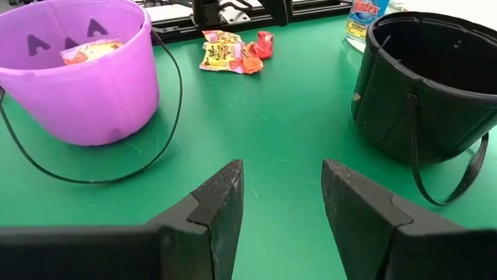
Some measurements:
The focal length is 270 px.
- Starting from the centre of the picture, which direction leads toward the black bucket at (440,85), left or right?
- Right.
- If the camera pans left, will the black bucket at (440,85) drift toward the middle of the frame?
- No.
